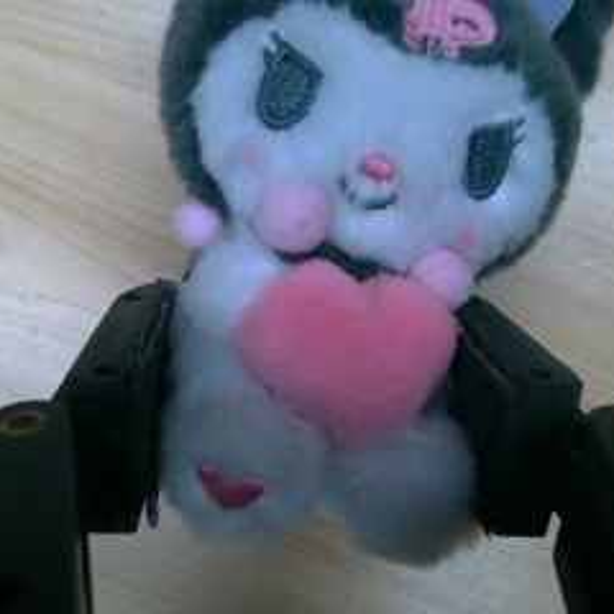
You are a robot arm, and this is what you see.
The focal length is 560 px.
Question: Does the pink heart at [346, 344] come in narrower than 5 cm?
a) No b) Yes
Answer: b) Yes

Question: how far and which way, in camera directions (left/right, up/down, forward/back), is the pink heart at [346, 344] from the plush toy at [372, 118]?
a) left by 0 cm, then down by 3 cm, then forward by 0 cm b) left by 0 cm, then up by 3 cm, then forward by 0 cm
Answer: a) left by 0 cm, then down by 3 cm, then forward by 0 cm

